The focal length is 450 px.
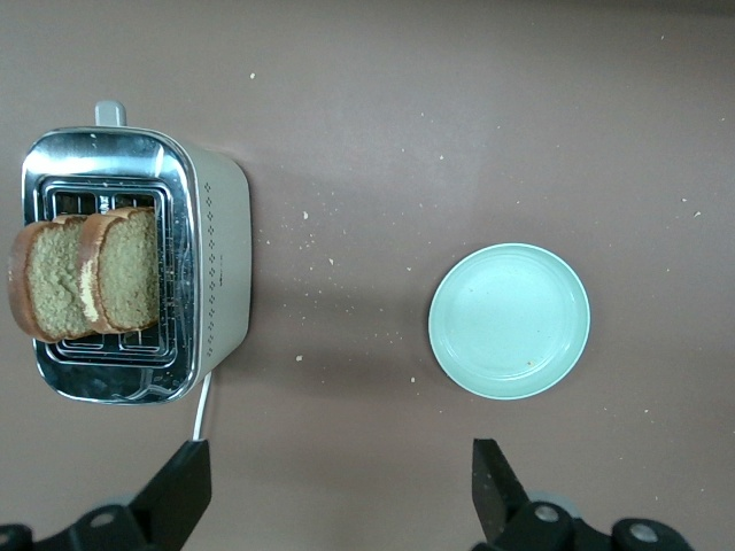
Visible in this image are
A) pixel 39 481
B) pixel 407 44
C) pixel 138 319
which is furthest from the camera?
pixel 39 481

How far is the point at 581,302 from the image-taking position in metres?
0.549

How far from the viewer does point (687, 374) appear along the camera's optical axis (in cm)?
57.9

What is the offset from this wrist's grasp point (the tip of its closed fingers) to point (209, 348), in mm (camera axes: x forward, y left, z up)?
(267, 147, -4)

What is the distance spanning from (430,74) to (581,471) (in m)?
0.556

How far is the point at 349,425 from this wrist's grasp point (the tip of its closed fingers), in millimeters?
454

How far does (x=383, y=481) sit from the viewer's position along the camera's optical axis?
610 mm

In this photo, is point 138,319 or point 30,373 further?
point 30,373

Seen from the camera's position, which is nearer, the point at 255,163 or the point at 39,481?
the point at 255,163

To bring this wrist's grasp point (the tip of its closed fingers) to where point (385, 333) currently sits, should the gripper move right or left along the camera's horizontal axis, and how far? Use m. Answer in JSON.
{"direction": "right", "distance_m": 0.029}

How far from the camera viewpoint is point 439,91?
0.532 metres

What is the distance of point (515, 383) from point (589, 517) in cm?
23.0

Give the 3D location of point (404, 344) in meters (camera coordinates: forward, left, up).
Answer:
(0.580, -0.044, -0.084)

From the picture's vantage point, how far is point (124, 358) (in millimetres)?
399

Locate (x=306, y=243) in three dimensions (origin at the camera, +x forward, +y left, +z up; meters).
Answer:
(0.562, 0.082, 0.046)

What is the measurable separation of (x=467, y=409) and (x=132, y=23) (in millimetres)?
636

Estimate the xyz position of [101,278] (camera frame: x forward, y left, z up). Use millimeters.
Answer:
(342, 209, 2)

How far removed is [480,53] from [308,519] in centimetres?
65.1

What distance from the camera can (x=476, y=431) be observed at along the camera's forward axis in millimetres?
596

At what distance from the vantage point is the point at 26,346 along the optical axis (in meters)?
0.591

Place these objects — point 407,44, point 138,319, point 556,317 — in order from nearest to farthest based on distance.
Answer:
1. point 138,319
2. point 407,44
3. point 556,317

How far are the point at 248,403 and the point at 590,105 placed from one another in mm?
574

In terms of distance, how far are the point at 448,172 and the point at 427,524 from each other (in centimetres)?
47.9

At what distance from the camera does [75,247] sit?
15.01 inches

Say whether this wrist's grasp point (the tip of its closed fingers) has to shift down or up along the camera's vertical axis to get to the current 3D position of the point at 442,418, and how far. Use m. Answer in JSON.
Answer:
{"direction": "down", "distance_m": 0.122}

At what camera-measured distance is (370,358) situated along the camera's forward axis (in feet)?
1.914

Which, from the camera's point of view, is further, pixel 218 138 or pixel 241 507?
pixel 241 507
